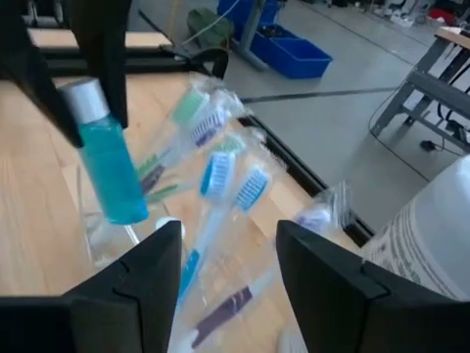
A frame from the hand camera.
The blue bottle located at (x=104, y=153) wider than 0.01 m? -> yep
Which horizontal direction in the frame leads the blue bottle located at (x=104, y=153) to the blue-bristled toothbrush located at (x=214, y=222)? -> right
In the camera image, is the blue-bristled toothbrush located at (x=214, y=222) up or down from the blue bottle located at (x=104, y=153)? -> down
